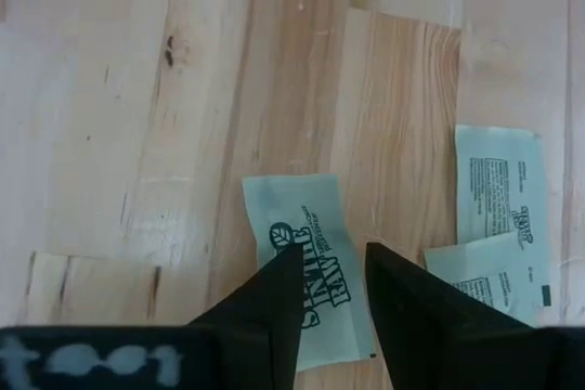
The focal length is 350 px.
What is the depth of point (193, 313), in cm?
10.5
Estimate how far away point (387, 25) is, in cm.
12.2
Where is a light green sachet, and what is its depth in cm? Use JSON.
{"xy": [293, 202], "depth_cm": 11.1}
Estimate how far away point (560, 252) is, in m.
0.121
